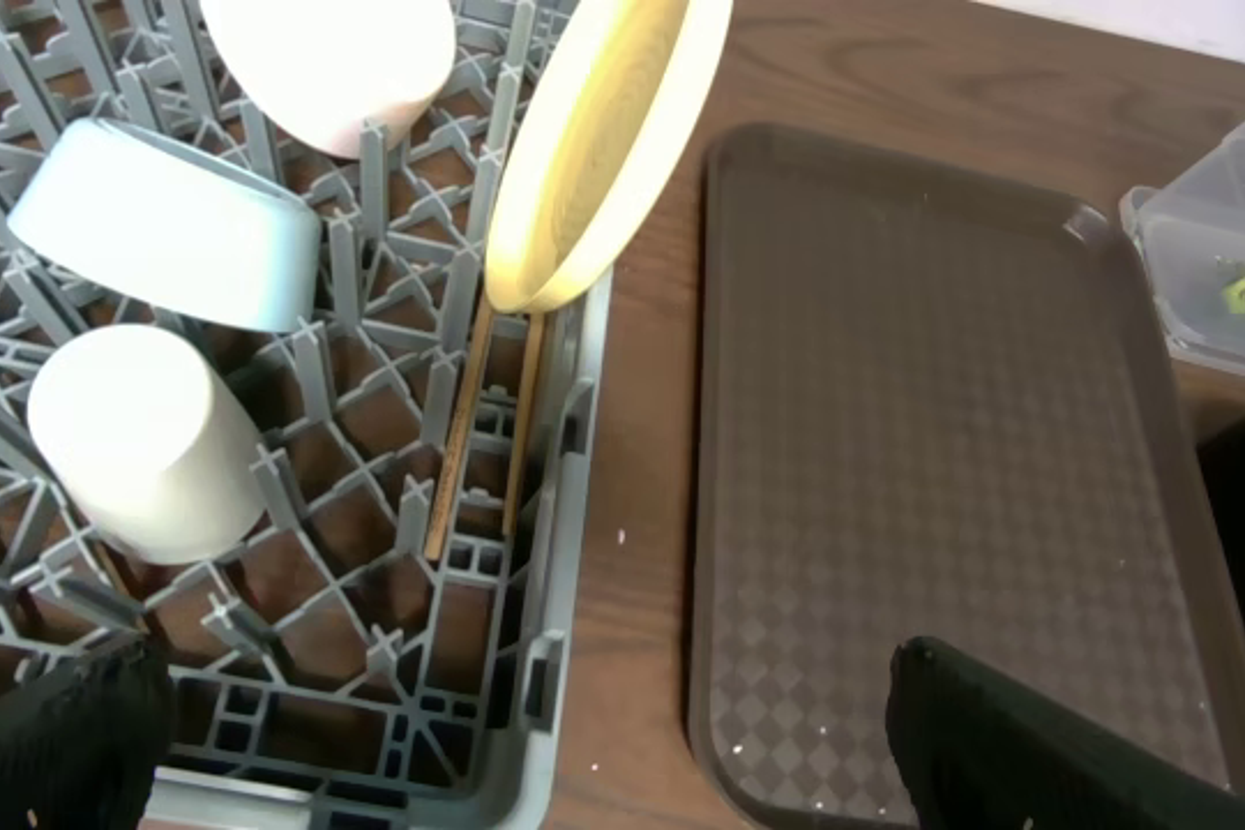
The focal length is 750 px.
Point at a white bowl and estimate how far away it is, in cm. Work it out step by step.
Location: (340, 65)
Opposite edges: (236, 79), (446, 79)
Size in pixels = 446 - 236 = 210 px
Physical size: about 9.1 cm
Depth = focal length * physical size / size in pixels = 750 * 9.1 / 210 = 32.5 cm
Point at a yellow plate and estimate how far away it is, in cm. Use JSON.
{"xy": [632, 70], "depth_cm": 33.5}
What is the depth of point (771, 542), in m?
0.380
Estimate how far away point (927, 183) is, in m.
0.499
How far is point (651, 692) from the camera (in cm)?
34.1
